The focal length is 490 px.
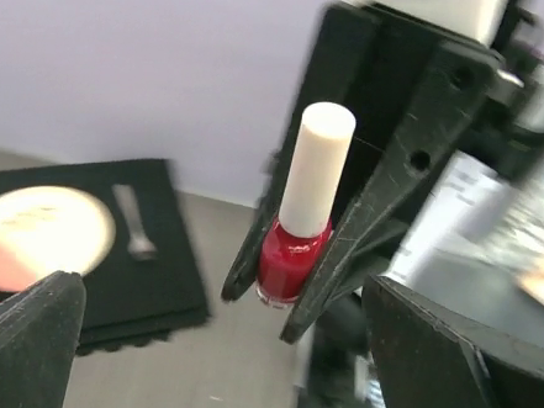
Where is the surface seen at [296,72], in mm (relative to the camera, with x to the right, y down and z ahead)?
(35, -196, 732)

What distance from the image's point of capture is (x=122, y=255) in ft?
2.327

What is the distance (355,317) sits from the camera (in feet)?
1.818

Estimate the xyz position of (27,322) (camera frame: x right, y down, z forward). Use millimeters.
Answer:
(-53, 25, 99)

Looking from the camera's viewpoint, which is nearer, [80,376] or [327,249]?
[327,249]

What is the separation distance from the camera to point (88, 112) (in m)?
0.826

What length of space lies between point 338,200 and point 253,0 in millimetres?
535

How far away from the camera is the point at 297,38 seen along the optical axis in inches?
27.53

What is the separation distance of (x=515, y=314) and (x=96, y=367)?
2.075 feet

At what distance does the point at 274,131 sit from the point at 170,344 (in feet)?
1.239

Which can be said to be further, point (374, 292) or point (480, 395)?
point (374, 292)

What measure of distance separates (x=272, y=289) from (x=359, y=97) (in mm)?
86

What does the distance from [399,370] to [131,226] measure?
26.92 inches

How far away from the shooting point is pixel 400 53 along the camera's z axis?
0.620ft

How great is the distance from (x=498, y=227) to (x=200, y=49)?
56.8 centimetres

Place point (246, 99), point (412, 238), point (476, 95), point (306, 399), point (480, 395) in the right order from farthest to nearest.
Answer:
point (246, 99)
point (306, 399)
point (412, 238)
point (476, 95)
point (480, 395)

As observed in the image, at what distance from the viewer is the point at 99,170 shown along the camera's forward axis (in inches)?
32.45

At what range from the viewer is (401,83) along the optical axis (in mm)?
192

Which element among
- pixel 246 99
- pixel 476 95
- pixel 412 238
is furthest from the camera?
pixel 246 99

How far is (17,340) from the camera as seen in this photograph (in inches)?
3.72

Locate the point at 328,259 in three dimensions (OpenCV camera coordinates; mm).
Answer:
(20, 20, 174)

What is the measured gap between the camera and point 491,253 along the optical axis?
866 millimetres

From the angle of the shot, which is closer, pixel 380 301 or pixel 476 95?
pixel 380 301
